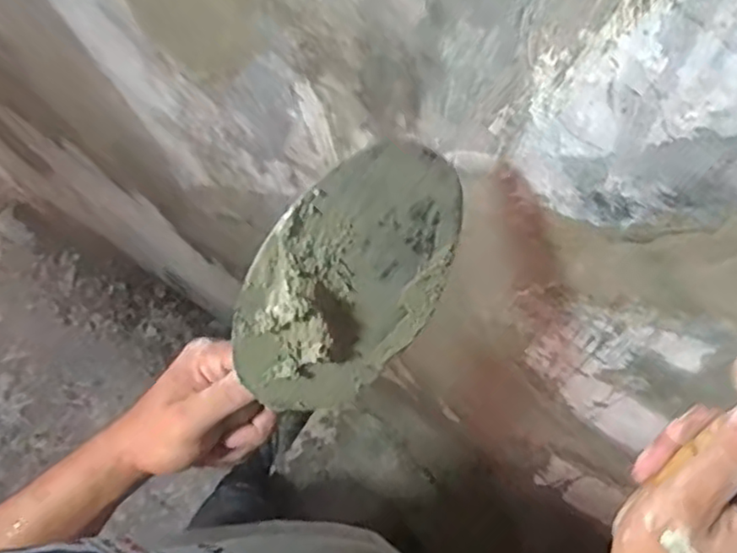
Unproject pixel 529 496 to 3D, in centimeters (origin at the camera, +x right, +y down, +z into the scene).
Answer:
(33.6, 45.7, 132.3)

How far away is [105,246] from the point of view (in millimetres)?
2215

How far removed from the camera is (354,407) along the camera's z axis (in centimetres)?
142.3

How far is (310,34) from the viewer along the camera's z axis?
1.401ft

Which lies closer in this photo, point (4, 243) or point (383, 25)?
point (383, 25)

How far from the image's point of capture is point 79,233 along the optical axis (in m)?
2.24

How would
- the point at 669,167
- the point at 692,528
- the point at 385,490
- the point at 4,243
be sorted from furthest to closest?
1. the point at 4,243
2. the point at 385,490
3. the point at 669,167
4. the point at 692,528

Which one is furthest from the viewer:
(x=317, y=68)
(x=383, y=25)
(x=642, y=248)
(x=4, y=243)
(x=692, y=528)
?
(x=4, y=243)

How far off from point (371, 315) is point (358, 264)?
0.115 ft

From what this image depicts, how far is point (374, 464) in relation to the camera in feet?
4.64

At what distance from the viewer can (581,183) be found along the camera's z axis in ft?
1.22

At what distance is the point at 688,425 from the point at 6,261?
7.814ft

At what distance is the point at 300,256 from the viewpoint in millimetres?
349

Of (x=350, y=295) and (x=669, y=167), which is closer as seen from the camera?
(x=669, y=167)

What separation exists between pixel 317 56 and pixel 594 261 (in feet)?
0.75

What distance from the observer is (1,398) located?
2132mm

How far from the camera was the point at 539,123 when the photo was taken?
350 millimetres

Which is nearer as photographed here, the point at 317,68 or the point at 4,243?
the point at 317,68

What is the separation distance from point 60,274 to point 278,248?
6.921ft

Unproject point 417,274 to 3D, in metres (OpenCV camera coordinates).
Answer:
(0.029, -0.001, 0.377)

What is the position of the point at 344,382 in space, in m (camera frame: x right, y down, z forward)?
(-0.013, 0.063, 0.398)

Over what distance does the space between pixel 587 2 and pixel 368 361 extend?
227 millimetres

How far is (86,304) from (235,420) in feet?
6.35
